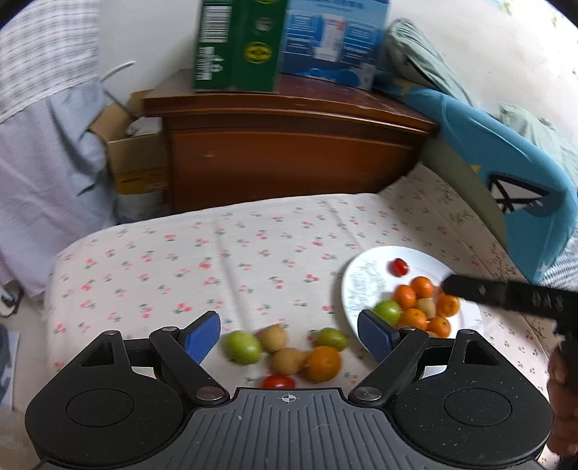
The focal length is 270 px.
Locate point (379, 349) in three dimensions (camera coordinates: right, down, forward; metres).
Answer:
(0.039, 0.044, 0.109)

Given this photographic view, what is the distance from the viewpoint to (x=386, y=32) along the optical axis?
0.409 meters

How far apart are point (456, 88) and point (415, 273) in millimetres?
431

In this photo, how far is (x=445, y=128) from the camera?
0.388 meters

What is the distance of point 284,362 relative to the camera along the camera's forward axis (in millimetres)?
224

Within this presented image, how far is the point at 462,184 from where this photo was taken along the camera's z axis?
377 millimetres

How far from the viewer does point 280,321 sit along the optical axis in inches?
10.85

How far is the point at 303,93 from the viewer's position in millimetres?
361

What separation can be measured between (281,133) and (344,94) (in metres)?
0.148

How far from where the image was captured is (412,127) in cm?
39.8

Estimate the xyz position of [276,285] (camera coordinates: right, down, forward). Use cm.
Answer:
(-1.5, 4.2, 30.8)

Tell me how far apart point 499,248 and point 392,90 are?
1.381 ft

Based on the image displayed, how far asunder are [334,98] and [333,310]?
0.304 meters

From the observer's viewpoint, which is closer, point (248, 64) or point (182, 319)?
point (182, 319)

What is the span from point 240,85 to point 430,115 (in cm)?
35.5

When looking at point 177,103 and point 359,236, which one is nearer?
point 177,103

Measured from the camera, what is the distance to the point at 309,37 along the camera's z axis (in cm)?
46.4

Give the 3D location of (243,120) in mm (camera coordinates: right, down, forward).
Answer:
(-65, -183, 351)

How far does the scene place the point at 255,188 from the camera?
17.40 inches

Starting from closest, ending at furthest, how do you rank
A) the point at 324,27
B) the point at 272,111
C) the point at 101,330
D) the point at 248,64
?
the point at 101,330
the point at 248,64
the point at 272,111
the point at 324,27

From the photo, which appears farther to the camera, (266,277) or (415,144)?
(415,144)

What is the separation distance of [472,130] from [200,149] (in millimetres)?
435

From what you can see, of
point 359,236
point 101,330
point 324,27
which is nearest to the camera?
point 101,330
